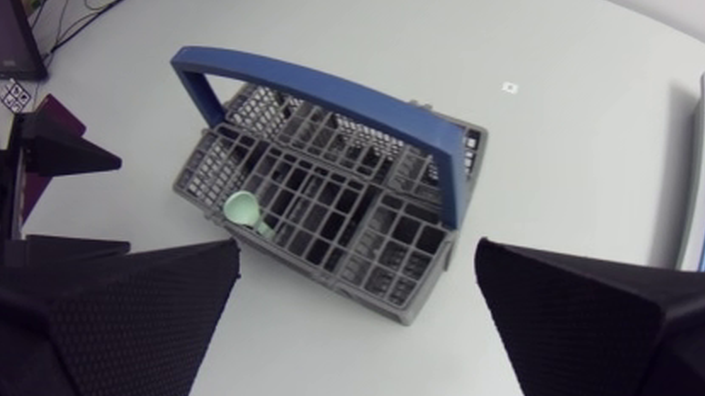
What's the camera's distance to pixel (471, 272) (inches)?
=> 13.8
Does pixel (349, 209) or pixel (659, 82) sit farther from the camera?
=> pixel (659, 82)
Please report the distance between the lens and pixel (102, 58). In inches, please.
=> 24.8
Relative to the camera, is pixel (556, 381) nearer than the basket seen at (327, 196)? True or false?
=> true
